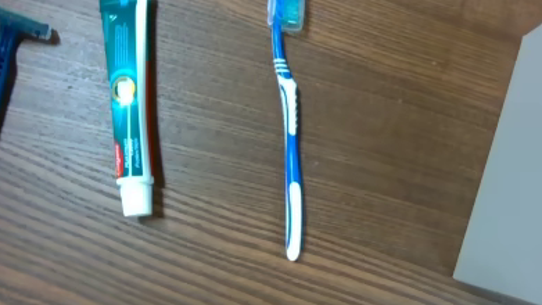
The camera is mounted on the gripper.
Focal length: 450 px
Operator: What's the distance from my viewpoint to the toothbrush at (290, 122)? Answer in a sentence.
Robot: The picture puts the toothbrush at (290, 122) at a depth of 289 millimeters.
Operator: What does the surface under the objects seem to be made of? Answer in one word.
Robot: Wood
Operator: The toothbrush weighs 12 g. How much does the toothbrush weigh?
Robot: The toothbrush weighs 12 g.
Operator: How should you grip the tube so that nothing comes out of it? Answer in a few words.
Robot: Gently, without squeezing it
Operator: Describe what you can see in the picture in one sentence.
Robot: A blue and white toothbrush, a green tube of toothpaste with a white cap and part of a blue razor lie on a brown wood-grain surface, with a plain pale grey object at the right edge.
